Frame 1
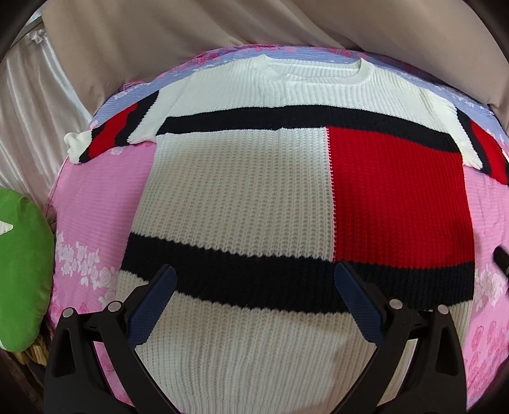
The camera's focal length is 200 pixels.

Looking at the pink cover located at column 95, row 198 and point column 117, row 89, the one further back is point column 117, row 89.
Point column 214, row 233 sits 7 in from the camera.
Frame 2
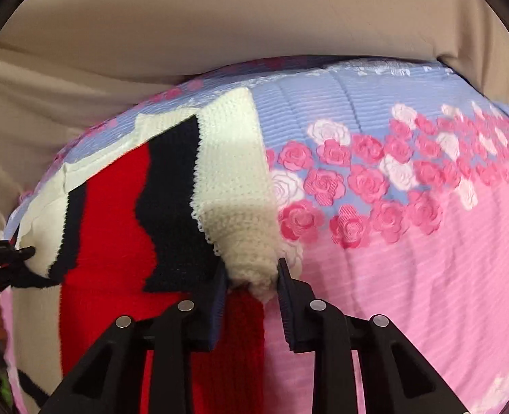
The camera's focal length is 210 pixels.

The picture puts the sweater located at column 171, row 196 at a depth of 6 in.
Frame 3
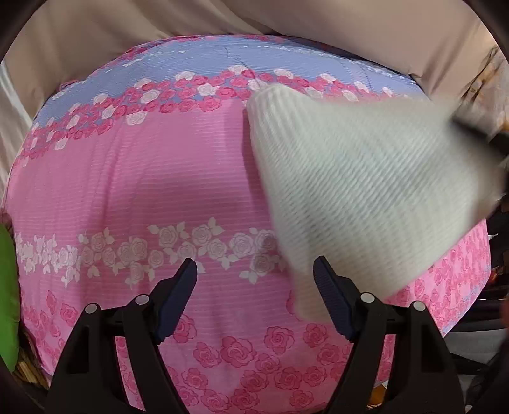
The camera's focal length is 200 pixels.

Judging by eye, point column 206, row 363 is 6 in from the camera.
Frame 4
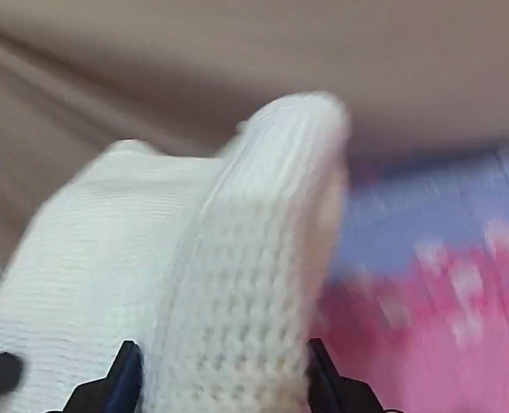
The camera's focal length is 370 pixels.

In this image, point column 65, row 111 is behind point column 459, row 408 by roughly 14 in.
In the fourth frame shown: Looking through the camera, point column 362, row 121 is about 20 in away.
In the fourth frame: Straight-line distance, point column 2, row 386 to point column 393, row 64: 20 in.
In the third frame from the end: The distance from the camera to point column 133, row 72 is 11 in.
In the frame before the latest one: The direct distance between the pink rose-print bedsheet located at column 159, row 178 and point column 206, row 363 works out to 9 in.
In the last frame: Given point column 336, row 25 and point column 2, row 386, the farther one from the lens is point column 336, row 25.
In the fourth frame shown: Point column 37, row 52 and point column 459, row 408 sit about 30 in from each other.
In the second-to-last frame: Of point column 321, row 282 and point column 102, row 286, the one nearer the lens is point column 321, row 282.
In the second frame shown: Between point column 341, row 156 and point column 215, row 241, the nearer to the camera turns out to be point column 215, row 241.
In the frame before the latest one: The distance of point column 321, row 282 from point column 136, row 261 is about 8 in.
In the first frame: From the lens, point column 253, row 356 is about 5 in away.
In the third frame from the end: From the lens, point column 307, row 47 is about 9 in away.
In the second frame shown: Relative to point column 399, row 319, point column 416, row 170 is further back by 2 in.
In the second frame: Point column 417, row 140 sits 6 in from the camera.
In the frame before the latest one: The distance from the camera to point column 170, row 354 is 6 in.
